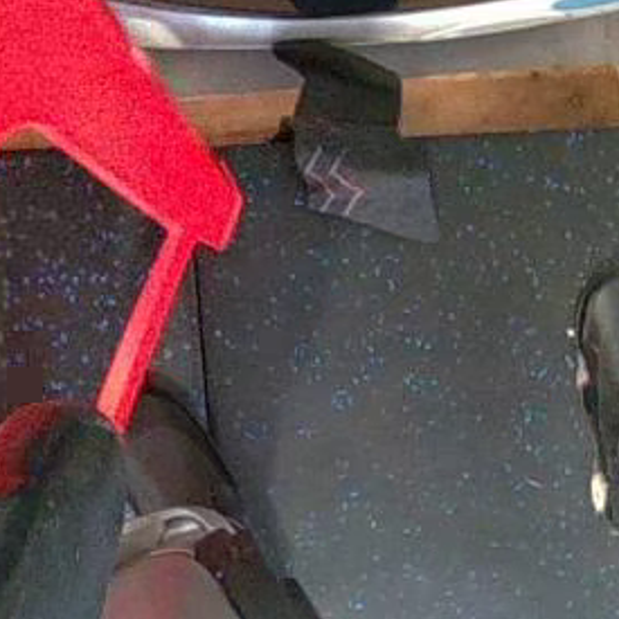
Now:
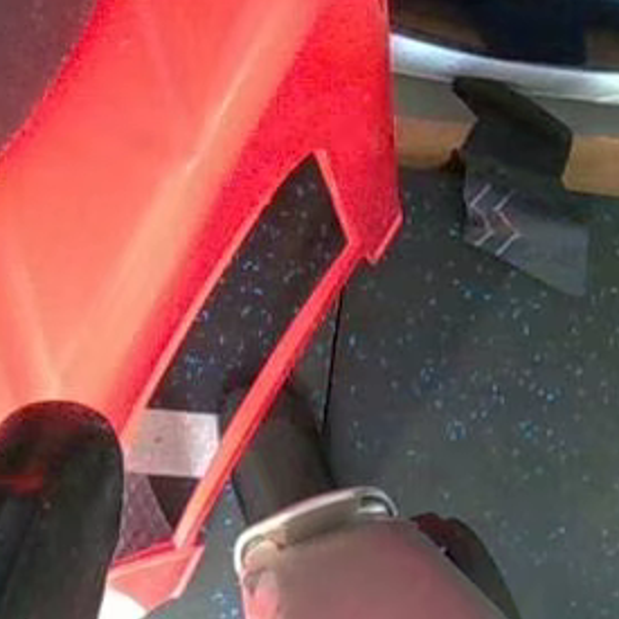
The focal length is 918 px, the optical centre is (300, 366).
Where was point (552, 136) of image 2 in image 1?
[379, 85]
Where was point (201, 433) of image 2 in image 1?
hidden
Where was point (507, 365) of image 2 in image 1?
[380, 325]
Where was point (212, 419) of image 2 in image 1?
hidden
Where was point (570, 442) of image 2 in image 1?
[457, 387]
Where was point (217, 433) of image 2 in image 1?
hidden
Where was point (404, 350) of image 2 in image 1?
[273, 330]
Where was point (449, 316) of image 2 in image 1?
[311, 287]
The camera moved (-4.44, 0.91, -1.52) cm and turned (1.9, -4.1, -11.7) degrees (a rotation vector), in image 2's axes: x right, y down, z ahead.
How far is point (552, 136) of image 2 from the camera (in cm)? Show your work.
In image 1: (379, 85)
Lens distortion: small
Corrected for the turn = (379, 85) rotated by (-1.9, 4.1, 11.7) degrees = (497, 143)
Parallax in x = 497 - 552 = -55 px
Pixels from centre = 497 - 300 = 197 px
Depth = (focal length * move right - pixels from centre * move ahead) / parallax = (918 * (-4.44) - 197 * (-1.52)) / (-55) = (-4075.92 - (-299.44)) / (-55) = -3776.48 / (-55) = 68.7 cm
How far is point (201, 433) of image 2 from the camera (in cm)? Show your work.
In image 1: hidden, so can't triangulate
Estimated depth ~ 66.7 cm
